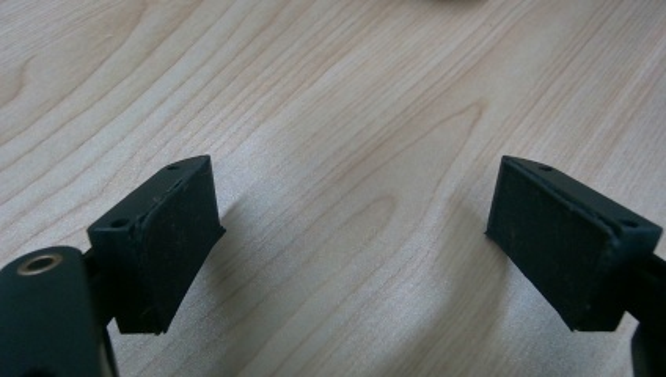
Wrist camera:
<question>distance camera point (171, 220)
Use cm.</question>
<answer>7.1 centimeters</answer>
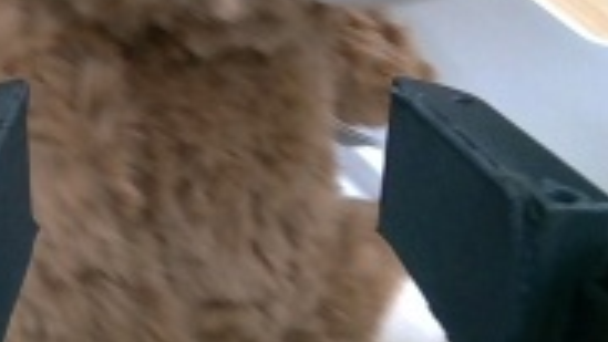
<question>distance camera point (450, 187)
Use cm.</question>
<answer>8.9 centimeters</answer>
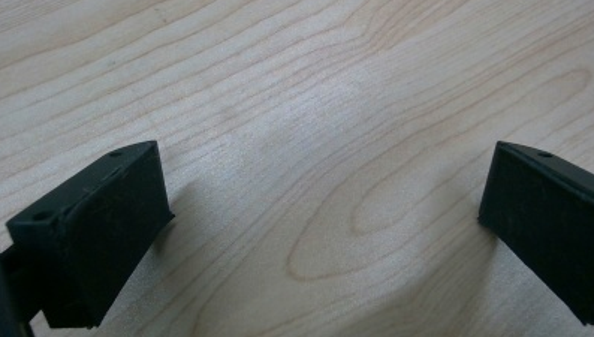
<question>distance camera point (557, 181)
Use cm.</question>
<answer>6.4 centimeters</answer>
